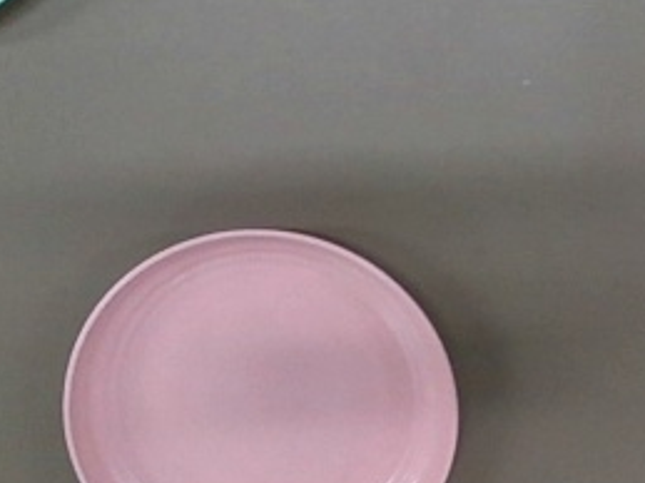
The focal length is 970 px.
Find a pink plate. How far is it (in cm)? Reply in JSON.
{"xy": [260, 394], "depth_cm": 50.9}
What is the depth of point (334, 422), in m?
0.513
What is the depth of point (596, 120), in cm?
48.3
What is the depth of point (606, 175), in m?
0.489
